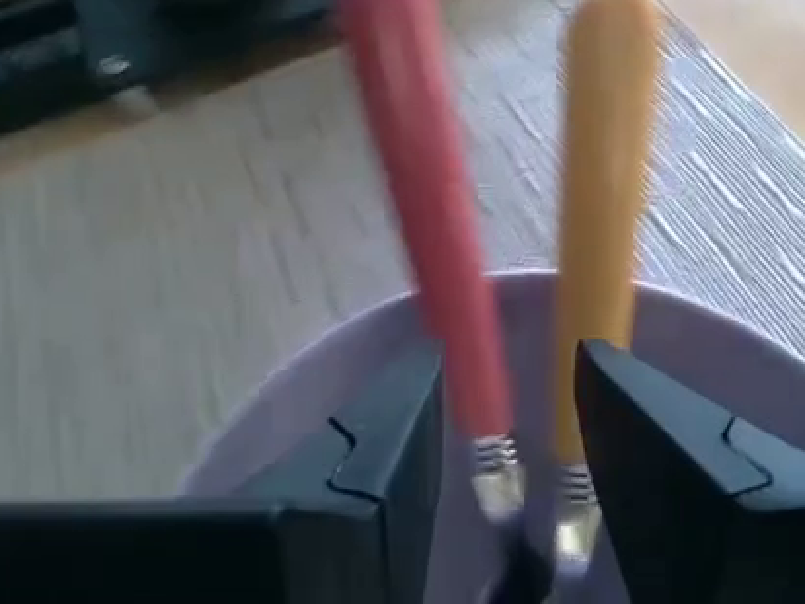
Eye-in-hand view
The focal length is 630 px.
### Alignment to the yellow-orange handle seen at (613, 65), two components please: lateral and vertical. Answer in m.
0.018 to the right / 0.048 up

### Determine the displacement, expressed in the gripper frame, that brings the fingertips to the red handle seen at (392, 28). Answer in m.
0.021 to the left / 0.054 up / 0.029 forward

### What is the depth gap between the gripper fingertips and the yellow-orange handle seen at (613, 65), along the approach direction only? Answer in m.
0.019

